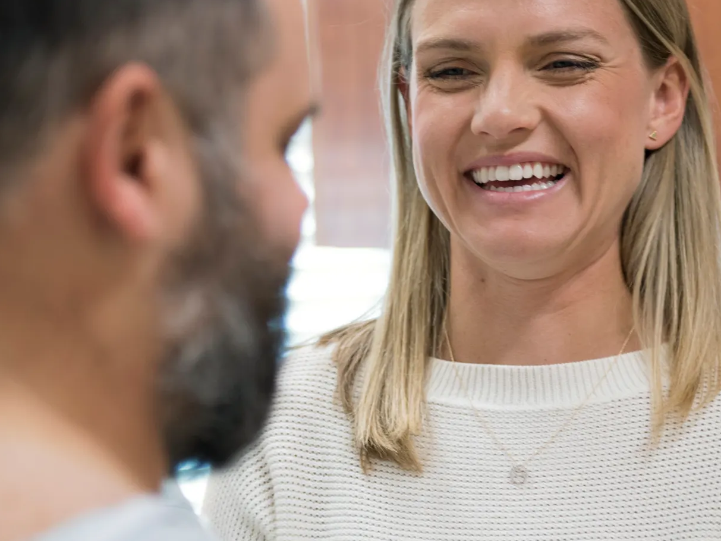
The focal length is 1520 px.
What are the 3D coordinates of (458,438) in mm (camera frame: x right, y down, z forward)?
(92, 159, 1442)

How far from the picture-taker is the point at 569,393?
4.72 feet

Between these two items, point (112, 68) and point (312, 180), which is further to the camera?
point (312, 180)

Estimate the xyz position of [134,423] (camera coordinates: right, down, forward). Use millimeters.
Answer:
(-86, 58, 576)

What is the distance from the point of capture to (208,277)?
581 millimetres

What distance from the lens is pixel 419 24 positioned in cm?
149

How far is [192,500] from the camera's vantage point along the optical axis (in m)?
2.83

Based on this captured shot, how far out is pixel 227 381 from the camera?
1.95 ft

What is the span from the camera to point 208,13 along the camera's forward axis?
56 cm

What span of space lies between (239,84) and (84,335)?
0.11m

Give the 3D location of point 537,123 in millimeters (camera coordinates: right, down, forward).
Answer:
(163, -136, 1406)

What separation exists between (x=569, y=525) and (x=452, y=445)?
14 centimetres

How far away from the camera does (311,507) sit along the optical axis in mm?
1445

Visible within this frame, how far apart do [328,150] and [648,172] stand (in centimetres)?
122

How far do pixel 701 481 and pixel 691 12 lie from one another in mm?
817

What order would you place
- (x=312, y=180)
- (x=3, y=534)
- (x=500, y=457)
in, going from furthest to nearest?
1. (x=312, y=180)
2. (x=500, y=457)
3. (x=3, y=534)

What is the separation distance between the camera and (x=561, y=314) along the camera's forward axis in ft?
4.85

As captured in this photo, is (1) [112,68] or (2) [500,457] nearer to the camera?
(1) [112,68]

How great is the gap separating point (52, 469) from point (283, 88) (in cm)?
18

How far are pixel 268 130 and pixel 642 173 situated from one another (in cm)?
97

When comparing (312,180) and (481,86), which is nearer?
(481,86)

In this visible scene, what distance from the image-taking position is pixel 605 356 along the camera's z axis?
1479mm

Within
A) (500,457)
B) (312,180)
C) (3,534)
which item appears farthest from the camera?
(312,180)
